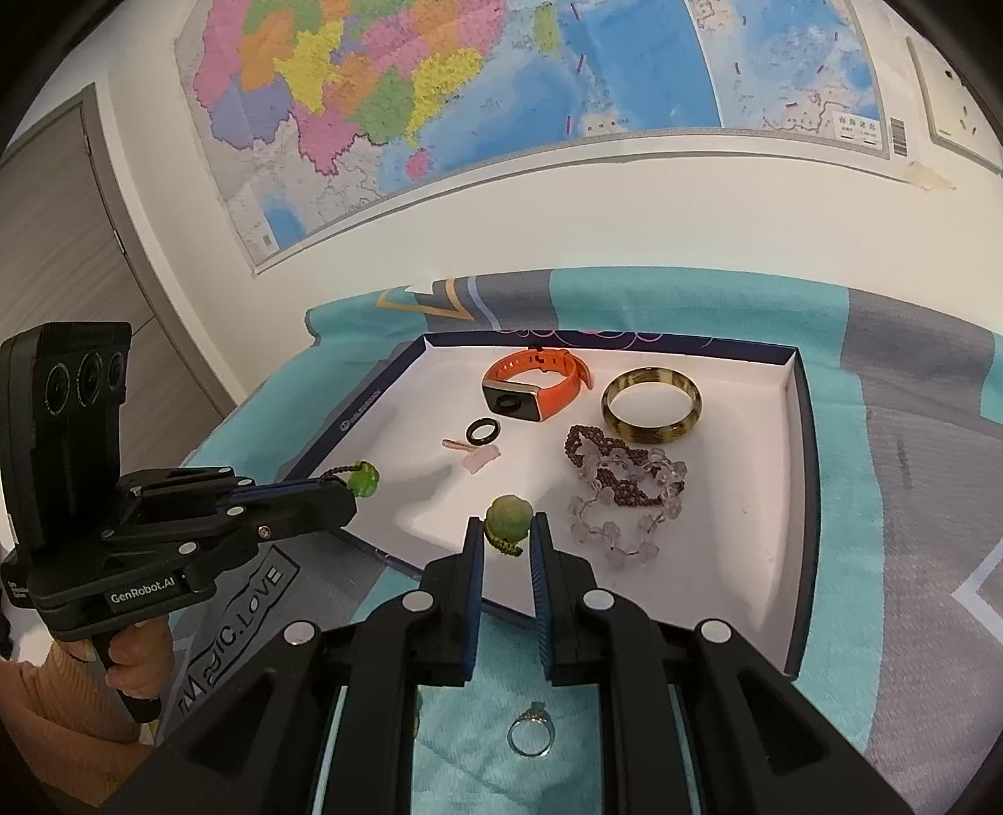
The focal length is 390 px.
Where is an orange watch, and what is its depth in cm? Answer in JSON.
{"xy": [517, 400], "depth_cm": 24.0}
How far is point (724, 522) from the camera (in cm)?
15.6
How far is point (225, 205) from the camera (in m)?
0.489
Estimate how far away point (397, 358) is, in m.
0.313
